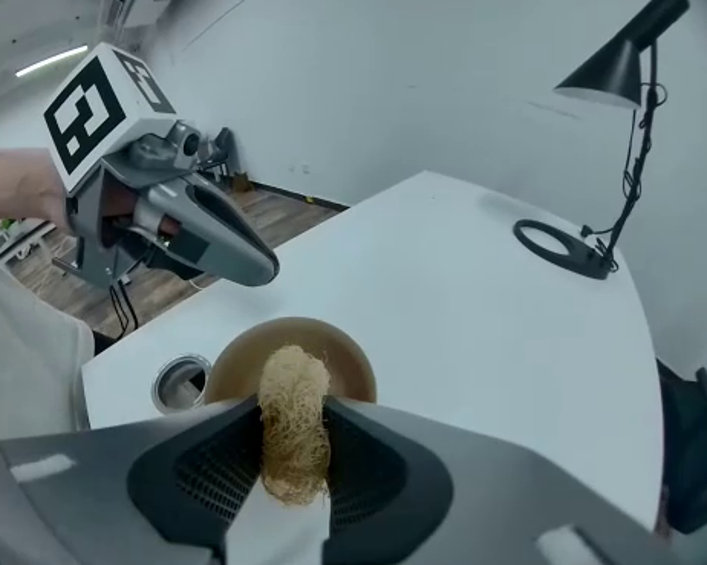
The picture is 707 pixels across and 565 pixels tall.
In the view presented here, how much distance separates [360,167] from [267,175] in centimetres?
129.5

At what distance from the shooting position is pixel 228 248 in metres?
0.13

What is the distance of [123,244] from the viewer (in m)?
0.11

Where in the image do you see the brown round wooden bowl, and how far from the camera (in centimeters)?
(348, 357), 17.2 centimeters

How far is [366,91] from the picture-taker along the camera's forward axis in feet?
4.48

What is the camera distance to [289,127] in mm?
1882

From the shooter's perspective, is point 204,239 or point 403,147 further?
point 403,147

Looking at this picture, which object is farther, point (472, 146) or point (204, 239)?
point (472, 146)

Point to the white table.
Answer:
[485, 314]

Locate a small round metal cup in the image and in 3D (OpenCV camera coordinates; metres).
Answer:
(181, 385), at (-0.161, 0.101, 0.170)

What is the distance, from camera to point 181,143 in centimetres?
11.9

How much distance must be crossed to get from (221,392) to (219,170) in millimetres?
3657

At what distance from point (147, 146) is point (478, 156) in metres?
1.60

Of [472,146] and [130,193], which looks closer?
[130,193]

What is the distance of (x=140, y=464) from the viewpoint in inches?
1.23

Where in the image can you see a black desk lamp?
(622,66)

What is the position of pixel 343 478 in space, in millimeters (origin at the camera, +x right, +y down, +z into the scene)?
(0, 77, 76)

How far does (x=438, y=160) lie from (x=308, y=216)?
46.70 inches

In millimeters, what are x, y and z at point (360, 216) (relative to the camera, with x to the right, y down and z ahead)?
(15, -124, 433)

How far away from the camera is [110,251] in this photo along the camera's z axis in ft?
0.34

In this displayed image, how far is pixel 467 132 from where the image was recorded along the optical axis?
1.21 m
